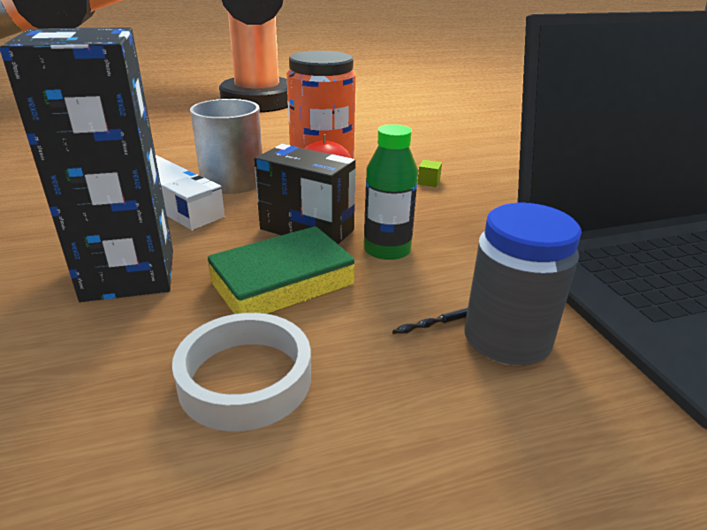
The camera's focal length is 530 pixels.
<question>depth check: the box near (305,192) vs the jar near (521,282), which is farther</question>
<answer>The box is further.</answer>
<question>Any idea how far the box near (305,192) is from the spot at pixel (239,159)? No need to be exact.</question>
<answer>Around 6 inches, point to point.</answer>
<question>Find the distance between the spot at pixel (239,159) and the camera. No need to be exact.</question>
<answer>The depth is 25 inches.</answer>
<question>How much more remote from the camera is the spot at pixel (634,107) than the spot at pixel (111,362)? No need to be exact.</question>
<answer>The gap is 5 inches.</answer>
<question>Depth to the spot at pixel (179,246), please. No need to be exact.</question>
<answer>Close to 21 inches.</answer>
